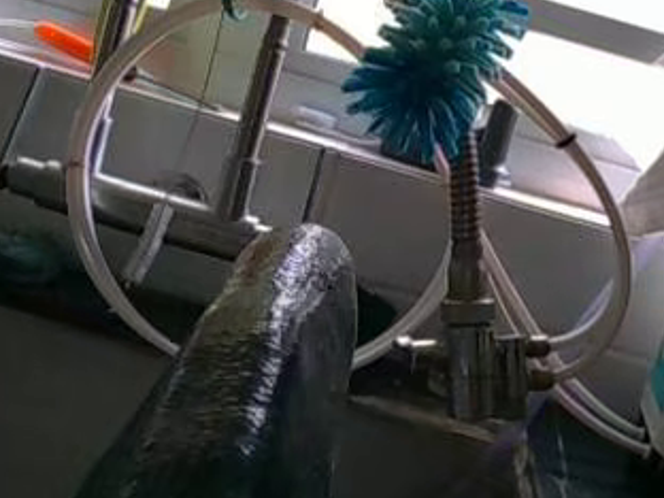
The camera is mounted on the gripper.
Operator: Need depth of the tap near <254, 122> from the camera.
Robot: It's 517 millimeters away.
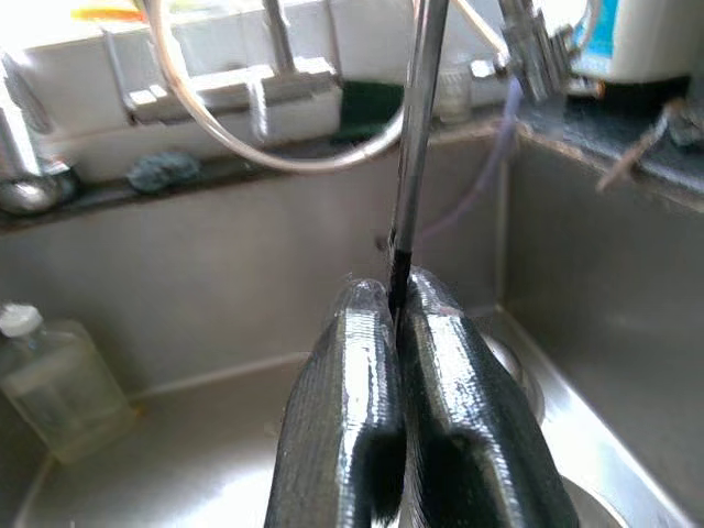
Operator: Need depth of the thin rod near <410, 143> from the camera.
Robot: It's 75 millimeters away.
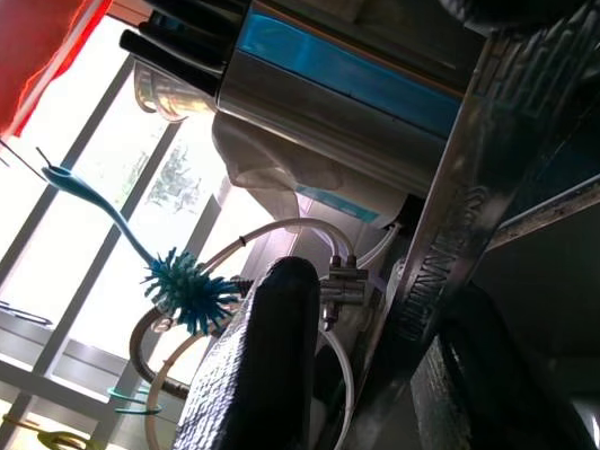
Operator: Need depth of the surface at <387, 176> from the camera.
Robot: It's 394 millimeters away.
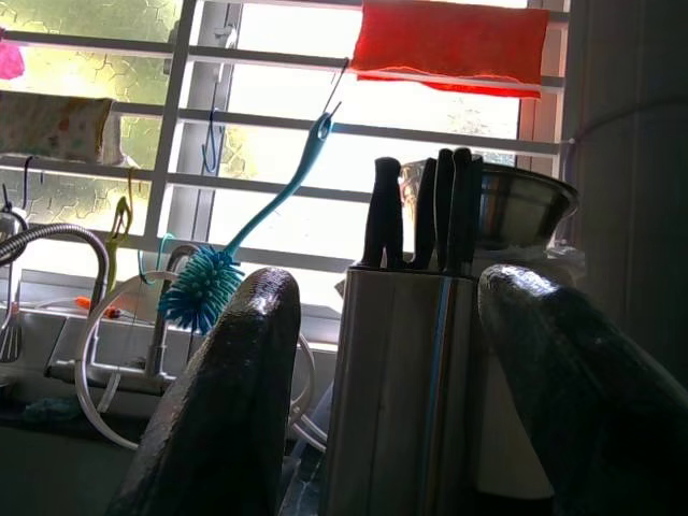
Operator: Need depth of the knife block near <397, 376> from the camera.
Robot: It's 325 millimeters away.
